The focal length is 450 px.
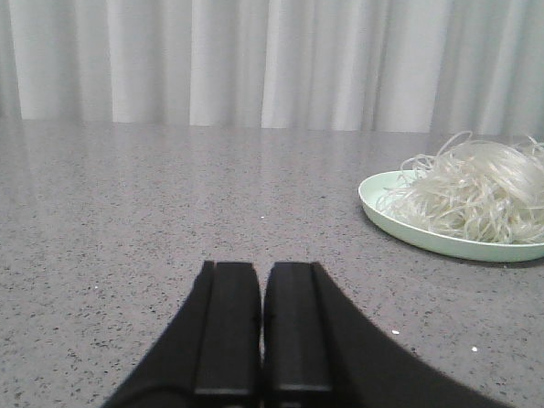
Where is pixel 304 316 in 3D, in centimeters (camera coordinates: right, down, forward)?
(0.7, 2.3, 9.4)

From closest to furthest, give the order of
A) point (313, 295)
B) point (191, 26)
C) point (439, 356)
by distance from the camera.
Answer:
point (313, 295) < point (439, 356) < point (191, 26)

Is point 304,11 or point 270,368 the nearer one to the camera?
point 270,368

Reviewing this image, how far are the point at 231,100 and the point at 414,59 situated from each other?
1.058 feet

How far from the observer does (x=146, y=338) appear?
254 millimetres

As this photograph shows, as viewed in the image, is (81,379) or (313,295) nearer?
(313,295)

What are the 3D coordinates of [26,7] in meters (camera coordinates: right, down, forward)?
(-0.391, -0.312, 0.703)

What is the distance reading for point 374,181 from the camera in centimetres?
47.5

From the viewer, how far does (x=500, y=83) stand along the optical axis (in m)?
0.79

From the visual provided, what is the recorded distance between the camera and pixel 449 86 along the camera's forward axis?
2.623 feet

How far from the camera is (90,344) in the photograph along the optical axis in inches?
9.73

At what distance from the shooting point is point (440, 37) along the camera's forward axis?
2.462ft

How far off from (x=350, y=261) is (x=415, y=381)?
28.3 cm

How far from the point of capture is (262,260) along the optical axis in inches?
13.49

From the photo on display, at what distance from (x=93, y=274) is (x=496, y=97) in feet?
2.46

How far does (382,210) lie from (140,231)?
0.21 meters

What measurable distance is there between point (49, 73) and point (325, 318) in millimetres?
804

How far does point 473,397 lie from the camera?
65mm

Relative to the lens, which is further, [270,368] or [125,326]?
[125,326]

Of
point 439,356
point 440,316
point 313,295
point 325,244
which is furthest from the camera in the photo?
point 325,244

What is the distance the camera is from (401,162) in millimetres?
616

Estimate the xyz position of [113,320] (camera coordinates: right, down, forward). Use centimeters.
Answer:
(-9.3, 6.9, 26.7)

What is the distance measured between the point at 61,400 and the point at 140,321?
6.4cm
